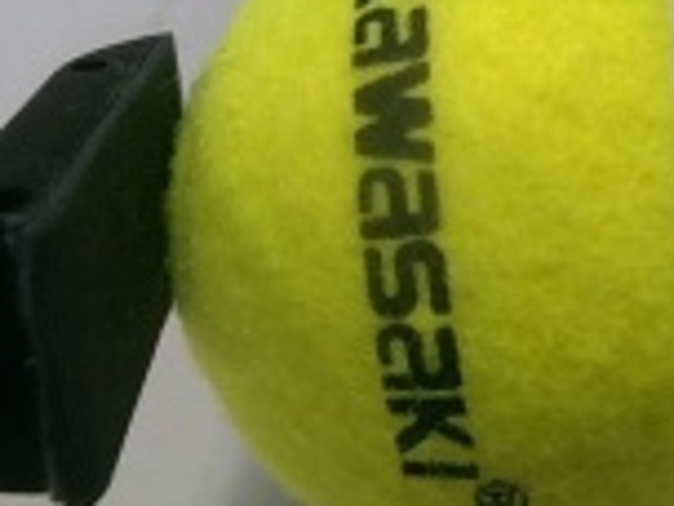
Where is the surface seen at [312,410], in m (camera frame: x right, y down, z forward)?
(-0.002, 0.011, 0.071)

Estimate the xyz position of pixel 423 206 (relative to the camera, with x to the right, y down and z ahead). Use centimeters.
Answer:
(0.6, -0.3, 6.3)

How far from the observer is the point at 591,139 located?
0.061m

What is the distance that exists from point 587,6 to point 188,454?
0.110 metres

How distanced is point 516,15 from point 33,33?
144mm

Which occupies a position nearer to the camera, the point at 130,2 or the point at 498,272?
the point at 498,272

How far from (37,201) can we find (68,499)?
0.025 m

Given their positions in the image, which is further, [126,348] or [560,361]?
[126,348]

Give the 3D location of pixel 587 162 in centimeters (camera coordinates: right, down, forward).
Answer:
(1.6, -0.6, 6.1)

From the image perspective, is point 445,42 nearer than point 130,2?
Yes

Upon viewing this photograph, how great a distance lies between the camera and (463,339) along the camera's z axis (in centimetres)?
6.4

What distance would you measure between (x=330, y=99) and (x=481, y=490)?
2.9cm

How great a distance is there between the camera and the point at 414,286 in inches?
2.50

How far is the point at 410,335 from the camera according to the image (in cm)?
6.5

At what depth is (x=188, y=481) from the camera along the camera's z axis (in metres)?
0.152

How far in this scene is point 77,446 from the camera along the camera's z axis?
0.080 metres

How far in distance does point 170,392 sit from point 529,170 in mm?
108

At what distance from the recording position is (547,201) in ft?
0.200

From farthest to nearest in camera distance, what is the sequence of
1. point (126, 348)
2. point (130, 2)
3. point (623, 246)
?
1. point (130, 2)
2. point (126, 348)
3. point (623, 246)

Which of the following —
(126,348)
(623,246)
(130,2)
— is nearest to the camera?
(623,246)

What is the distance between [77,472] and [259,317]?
0.071 ft

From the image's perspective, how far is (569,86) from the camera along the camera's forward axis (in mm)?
62

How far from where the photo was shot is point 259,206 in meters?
0.069
